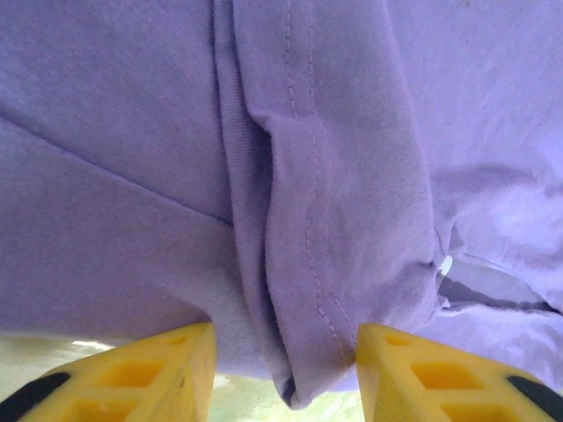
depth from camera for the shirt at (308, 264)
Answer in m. Around 0.099 m
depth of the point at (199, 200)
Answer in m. Around 0.099 m
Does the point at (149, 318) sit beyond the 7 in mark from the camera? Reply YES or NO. NO
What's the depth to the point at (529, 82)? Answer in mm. Around 182 mm
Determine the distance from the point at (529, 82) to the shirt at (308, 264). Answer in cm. Around 17.1 cm
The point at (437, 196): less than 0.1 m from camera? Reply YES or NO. NO
